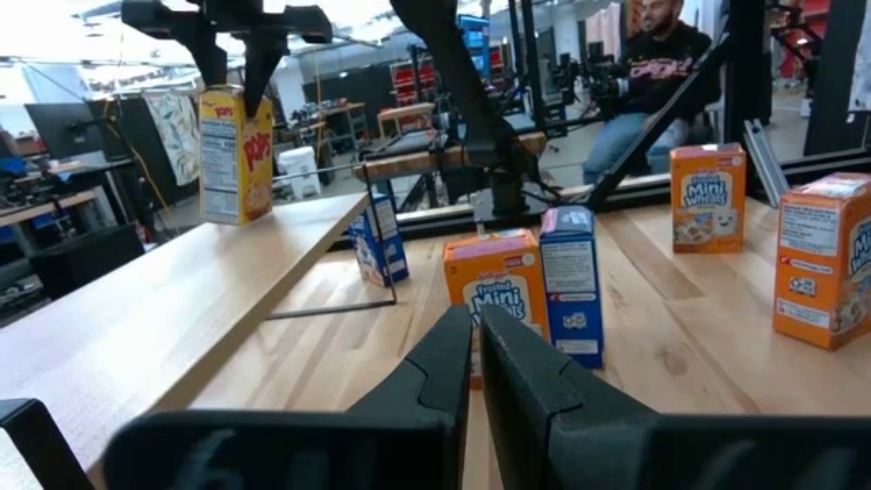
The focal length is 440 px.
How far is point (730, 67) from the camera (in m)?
0.637
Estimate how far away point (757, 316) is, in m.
0.397
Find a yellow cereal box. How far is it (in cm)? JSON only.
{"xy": [234, 135], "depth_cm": 41.0}
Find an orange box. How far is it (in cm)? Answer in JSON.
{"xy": [824, 236], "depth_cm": 31.7}
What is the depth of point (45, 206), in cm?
294.3
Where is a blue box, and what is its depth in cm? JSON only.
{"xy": [566, 240], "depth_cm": 33.6}
